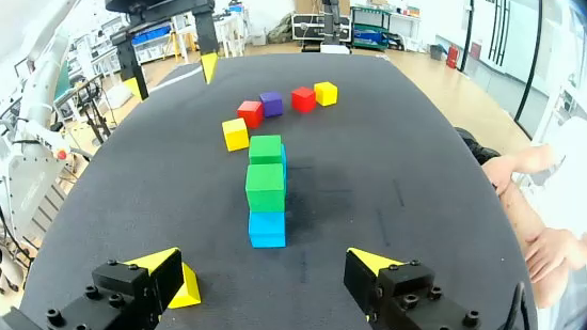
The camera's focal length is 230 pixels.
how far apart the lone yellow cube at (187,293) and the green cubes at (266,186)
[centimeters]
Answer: ~10.5 centimetres
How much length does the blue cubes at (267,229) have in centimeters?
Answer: ~10.6 centimetres
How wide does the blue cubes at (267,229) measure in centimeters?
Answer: ~3.2 centimetres
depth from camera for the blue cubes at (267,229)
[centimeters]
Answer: ~18.4 centimetres
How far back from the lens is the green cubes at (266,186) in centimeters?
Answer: ~17.6 centimetres
